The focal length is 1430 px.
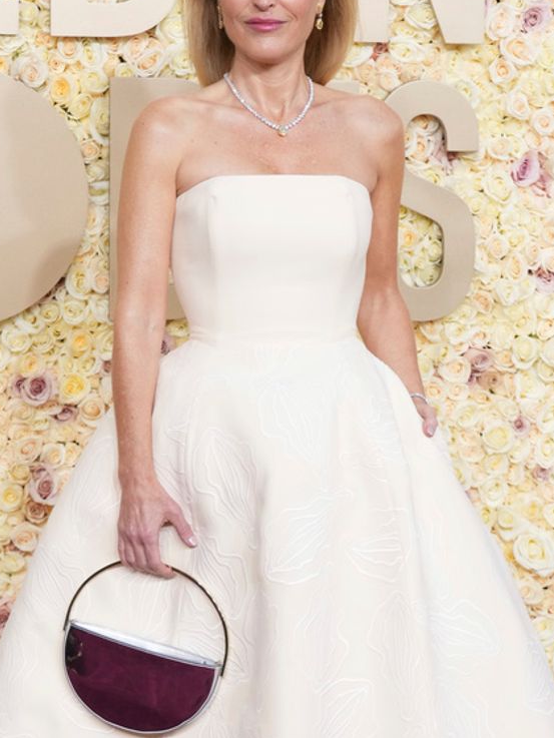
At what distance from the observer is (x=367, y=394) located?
93.4 inches

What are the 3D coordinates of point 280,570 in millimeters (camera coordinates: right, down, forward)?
(5, 307, 2178)

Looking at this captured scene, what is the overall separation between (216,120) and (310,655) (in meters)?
0.90

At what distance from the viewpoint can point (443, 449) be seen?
2.48 metres

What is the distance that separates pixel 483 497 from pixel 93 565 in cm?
124

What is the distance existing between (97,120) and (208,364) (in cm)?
100

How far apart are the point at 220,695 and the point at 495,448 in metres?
1.25

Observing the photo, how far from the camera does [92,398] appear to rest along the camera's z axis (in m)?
3.20

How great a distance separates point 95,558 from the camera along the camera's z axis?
91.5 inches

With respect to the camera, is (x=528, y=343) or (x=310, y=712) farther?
(x=528, y=343)

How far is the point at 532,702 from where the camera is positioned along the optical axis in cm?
227

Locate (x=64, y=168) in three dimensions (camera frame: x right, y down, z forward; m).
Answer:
(-0.46, -0.43, 3.12)

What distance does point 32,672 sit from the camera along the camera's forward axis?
2.27 meters

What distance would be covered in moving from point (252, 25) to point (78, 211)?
32.2 inches

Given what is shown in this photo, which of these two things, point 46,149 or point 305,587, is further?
point 46,149

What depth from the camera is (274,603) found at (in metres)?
2.16

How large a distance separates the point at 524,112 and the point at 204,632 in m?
1.58

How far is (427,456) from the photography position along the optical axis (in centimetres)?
240

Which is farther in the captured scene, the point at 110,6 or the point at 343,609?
the point at 110,6

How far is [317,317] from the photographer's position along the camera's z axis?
2410 mm

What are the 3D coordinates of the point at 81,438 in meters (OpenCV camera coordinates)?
(-0.44, 0.15, 3.21)
